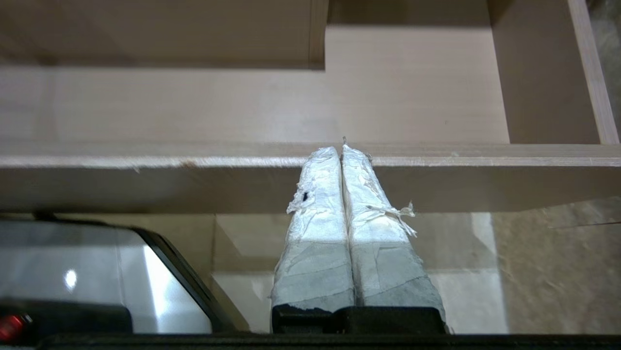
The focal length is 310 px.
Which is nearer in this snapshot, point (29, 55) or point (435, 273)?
point (29, 55)

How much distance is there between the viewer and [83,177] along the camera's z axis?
8.32 inches

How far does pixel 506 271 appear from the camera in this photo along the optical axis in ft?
1.968

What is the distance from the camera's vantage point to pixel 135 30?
0.362 metres

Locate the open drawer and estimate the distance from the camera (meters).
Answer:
(243, 160), 0.181 meters

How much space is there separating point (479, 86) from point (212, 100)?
14.40 inches

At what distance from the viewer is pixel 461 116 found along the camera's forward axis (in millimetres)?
420

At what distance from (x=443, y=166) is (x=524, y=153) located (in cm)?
6.6

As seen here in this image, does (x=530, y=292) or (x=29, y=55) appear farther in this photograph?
(x=530, y=292)

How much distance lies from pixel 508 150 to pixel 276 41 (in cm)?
29.1

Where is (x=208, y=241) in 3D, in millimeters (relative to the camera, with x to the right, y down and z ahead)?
(-202, 129, 609)

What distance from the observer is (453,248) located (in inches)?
24.52

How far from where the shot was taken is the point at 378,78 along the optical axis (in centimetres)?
43.0

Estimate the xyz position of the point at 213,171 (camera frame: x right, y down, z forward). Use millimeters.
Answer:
(-60, -2, 190)

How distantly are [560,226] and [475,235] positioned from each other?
170 millimetres

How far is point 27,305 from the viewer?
1.161ft

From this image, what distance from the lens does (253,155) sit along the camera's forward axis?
0.597 ft
